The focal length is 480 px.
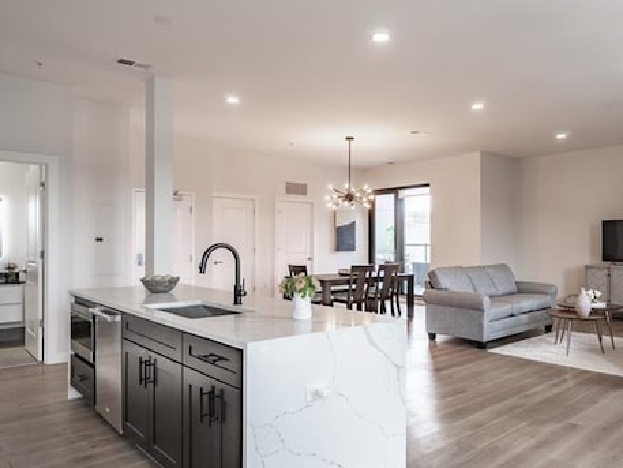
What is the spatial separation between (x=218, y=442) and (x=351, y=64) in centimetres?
335

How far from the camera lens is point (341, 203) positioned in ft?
31.2

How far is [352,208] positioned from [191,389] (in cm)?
808

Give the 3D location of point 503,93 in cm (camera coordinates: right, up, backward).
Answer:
(207, 151, -507)

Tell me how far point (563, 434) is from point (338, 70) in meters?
3.48

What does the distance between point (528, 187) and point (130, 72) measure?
23.6ft

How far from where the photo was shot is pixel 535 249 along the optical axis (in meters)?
8.82

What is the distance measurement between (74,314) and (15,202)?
167 inches

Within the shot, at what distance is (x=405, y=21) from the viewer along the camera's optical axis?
135 inches

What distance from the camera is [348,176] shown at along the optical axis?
33.9ft

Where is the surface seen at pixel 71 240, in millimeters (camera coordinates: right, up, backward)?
(-2589, -77, -5512)

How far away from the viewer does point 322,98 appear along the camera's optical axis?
215 inches

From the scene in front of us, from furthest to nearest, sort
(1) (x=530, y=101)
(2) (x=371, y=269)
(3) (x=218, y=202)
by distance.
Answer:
(3) (x=218, y=202), (2) (x=371, y=269), (1) (x=530, y=101)

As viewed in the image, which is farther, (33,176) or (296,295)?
(33,176)

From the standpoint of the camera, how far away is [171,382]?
258 cm

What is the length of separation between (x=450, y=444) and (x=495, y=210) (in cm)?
639

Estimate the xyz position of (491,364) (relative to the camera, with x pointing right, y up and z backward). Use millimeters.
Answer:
(1850, -1344, -4824)

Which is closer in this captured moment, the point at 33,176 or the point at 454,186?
the point at 33,176

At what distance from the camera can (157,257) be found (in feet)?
15.8

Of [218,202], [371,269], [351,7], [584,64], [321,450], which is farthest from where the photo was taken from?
[218,202]

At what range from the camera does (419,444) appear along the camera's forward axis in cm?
303

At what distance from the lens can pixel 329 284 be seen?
6730mm
